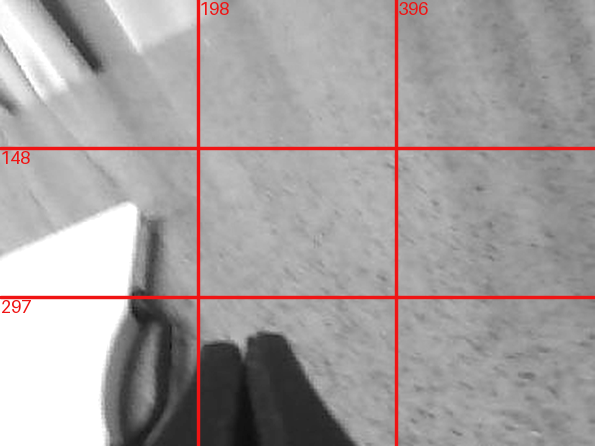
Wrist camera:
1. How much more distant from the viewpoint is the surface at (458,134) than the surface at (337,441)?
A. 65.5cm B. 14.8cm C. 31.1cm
C
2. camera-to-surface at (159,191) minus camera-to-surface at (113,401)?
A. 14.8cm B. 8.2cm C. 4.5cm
A
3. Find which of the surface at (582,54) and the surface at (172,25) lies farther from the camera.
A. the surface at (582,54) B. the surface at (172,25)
B
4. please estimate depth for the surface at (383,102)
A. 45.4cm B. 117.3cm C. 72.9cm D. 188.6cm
A
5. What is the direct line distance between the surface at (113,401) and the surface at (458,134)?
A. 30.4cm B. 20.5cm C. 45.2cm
B
